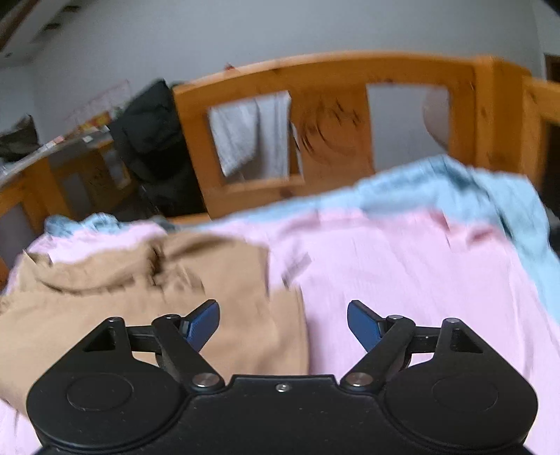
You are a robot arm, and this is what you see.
1. Depth reading at the light blue sheet at (455,189) (centimetres)? Roughly is fine. Leave out the unit.
34
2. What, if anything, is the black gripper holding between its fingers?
Nothing
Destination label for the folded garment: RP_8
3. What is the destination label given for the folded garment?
RP_8
4. How far off is the surface at (296,258) from whoever took this picture (centimetres)? Roughly is fine. Leave out the unit.
32
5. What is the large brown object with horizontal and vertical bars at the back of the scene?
A wooden bed frame
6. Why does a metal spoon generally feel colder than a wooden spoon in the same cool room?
Metal conducts heat away from the hand more quickly than wood does.
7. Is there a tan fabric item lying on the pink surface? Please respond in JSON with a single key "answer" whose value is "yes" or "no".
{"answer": "yes"}
8. From the camera, how far is the pink sheet at (403,266) (centimetres)? Roughly is fine. Leave out the unit.
28
